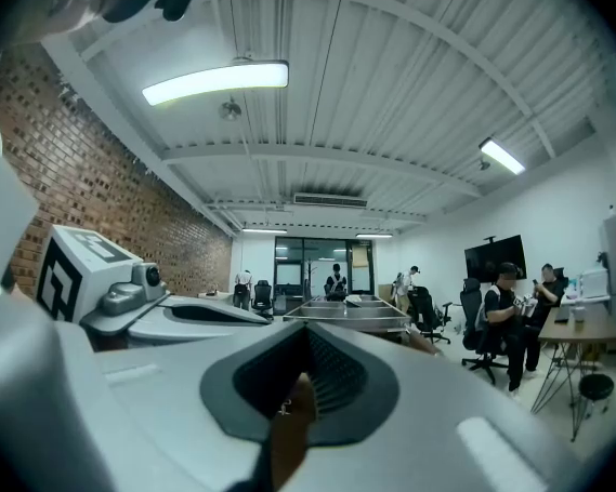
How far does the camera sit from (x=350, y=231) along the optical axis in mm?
4365

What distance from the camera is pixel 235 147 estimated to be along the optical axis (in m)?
1.939

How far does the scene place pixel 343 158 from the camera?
2.039 m

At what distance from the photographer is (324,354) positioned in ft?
0.291

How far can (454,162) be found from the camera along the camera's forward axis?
6.208 feet

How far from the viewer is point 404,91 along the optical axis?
3.609 ft

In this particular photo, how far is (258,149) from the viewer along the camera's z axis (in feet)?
6.418

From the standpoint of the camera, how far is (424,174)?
85.00 inches

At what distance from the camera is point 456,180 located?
2227mm
